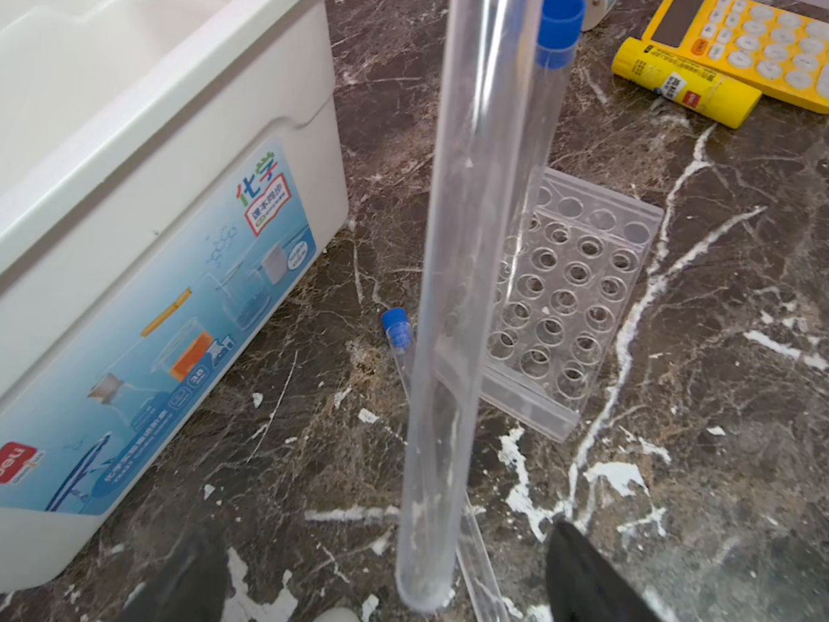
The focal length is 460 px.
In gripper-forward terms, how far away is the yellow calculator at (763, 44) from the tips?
31.5 centimeters
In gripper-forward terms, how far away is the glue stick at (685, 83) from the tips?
28.5 centimeters
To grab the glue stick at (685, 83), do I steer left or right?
right
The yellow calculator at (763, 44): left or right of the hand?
right
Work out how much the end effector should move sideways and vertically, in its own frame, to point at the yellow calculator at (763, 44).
right by 28.9 centimeters and up by 8.5 centimeters
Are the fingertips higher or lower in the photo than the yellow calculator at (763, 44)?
lower
